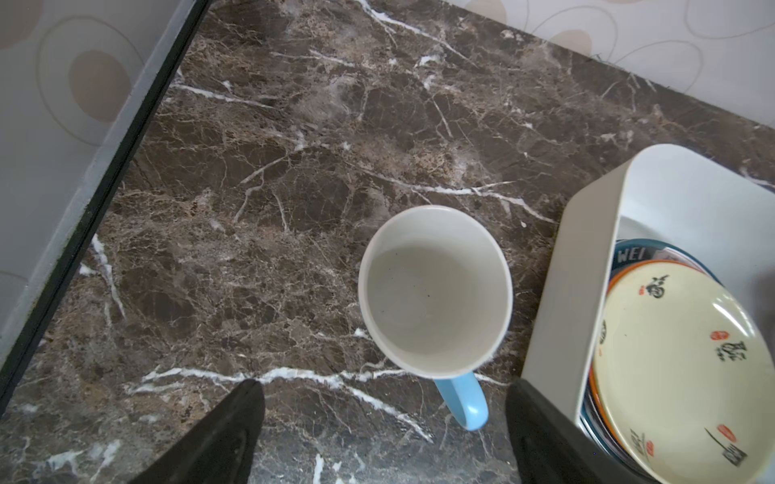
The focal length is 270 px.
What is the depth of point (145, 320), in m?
0.213
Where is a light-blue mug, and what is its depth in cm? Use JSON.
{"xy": [407, 298], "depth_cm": 23.5}
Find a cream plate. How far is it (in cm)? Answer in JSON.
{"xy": [682, 361], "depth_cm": 21.8}
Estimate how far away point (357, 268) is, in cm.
24.1
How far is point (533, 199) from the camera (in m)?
0.278
